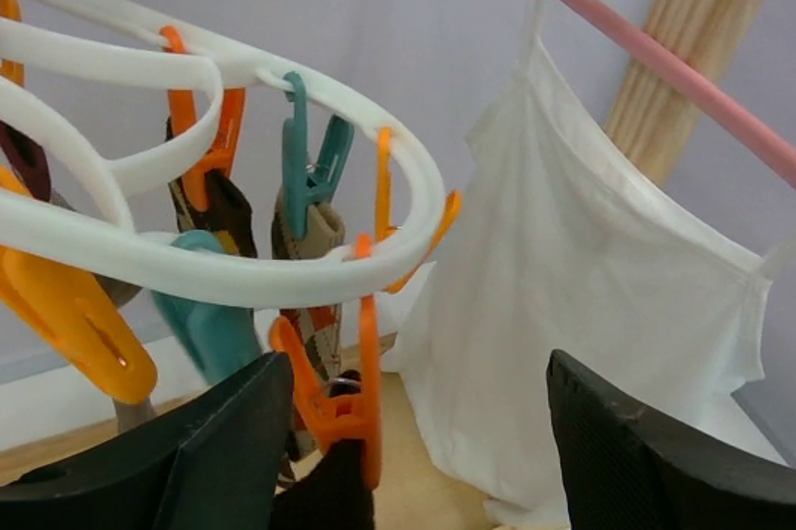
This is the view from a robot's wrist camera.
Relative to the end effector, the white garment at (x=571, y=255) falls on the right.
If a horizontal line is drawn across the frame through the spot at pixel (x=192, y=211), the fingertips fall below it.
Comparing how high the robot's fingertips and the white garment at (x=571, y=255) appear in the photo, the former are lower.
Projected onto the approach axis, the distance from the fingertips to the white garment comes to 19.1 centimeters.
